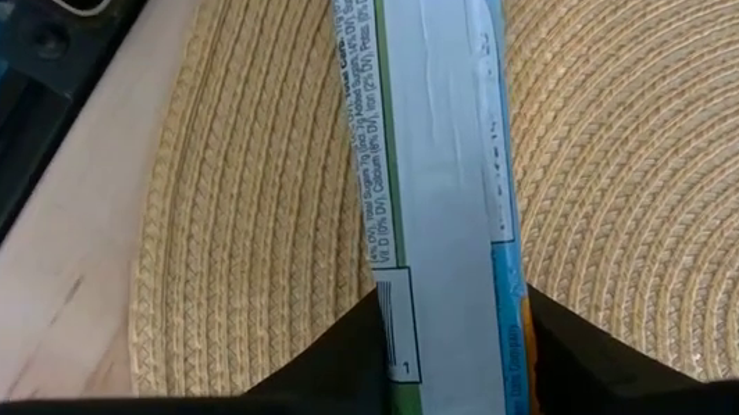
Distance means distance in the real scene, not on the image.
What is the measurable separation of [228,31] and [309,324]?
0.079 meters

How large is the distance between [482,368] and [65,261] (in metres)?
0.108

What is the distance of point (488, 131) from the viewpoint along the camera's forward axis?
0.081 m

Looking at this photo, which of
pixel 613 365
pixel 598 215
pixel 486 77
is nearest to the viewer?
pixel 613 365

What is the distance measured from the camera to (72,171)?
0.400 ft

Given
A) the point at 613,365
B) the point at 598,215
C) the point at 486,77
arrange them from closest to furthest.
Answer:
the point at 613,365, the point at 486,77, the point at 598,215

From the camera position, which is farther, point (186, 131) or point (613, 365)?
point (186, 131)

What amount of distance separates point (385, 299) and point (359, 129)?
0.033m

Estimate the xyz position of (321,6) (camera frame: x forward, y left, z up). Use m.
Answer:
(0.119, 0.012, 0.052)

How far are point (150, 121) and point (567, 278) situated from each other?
0.376ft

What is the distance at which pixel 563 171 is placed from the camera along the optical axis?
112 mm

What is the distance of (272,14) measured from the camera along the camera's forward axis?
120 mm

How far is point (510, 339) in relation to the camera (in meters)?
0.079

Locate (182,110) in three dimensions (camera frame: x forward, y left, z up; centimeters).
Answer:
(11.9, 4.8, 2.5)

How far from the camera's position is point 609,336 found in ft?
0.226

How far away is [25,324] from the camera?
4.71 inches

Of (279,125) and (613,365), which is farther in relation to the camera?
(279,125)

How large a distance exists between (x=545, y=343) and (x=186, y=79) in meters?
0.106

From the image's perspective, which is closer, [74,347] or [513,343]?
[513,343]

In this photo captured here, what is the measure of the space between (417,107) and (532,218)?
0.156 feet

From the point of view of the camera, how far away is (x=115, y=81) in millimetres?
122

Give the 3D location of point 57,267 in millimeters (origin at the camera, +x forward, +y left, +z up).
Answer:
(120, 80, -16)

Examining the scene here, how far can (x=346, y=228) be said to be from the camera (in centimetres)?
11.5
